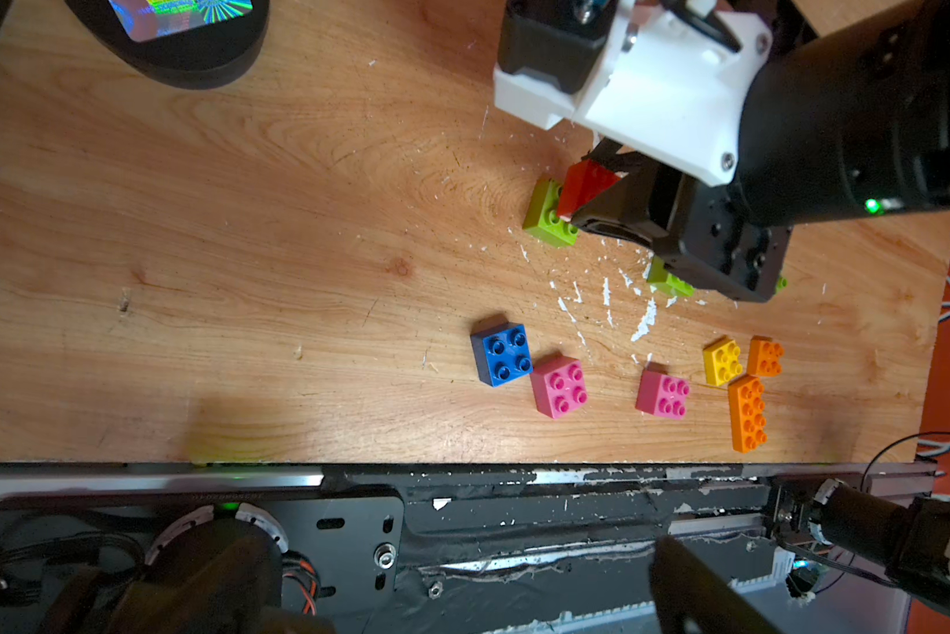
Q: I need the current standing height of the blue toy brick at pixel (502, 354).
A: 23 mm.
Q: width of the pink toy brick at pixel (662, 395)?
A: 37 mm.
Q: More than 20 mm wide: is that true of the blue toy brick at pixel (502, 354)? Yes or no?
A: Yes.
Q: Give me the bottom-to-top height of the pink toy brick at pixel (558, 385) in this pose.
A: 23 mm.
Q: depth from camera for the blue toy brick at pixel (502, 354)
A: 251 mm.
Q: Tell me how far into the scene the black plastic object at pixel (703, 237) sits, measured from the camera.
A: 150 mm.
